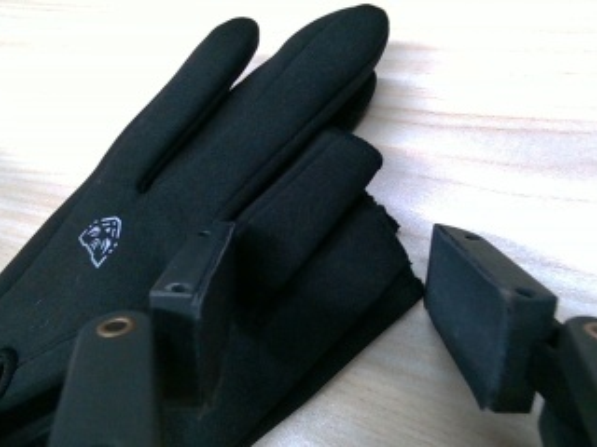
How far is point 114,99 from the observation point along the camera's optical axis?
17.8 cm

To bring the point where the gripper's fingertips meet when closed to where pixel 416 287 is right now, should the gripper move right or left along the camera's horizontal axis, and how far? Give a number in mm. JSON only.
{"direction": "right", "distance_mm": 24}

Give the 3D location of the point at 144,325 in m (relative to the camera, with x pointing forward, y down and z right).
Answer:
(0.065, 0.017, -0.025)

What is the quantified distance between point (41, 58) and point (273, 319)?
0.205 metres

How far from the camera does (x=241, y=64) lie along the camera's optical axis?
4.66 inches

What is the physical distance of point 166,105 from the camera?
0.375ft

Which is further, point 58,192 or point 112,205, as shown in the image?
point 58,192

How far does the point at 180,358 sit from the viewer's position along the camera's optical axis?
0.222ft

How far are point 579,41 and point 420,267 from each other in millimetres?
84

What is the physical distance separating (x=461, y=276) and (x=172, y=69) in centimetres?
14.9

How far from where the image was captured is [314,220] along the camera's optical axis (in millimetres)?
94

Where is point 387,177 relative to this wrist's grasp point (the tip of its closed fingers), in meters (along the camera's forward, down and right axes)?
(0.012, -0.023, 0.020)

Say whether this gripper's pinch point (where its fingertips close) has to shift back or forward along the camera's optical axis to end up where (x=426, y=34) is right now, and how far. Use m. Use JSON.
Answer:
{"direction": "forward", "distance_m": 0.027}

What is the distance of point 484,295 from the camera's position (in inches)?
2.80

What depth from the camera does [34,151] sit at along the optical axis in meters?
0.182

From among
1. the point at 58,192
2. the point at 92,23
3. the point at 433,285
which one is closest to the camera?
the point at 433,285

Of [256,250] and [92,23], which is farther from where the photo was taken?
[92,23]

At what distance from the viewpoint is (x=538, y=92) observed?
0.120 meters

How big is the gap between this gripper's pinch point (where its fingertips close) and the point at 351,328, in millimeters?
23

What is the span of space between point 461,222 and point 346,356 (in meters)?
0.049

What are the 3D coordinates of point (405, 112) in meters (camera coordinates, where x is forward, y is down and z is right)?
(0.131, -0.036, 0.035)

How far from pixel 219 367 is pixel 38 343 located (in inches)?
2.20

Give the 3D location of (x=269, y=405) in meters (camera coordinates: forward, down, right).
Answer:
(0.097, 0.044, -0.007)

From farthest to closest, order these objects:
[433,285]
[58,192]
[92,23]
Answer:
1. [92,23]
2. [58,192]
3. [433,285]

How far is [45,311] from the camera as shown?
10.7cm

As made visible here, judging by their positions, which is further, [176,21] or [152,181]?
[176,21]

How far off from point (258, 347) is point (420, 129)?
3.25 inches
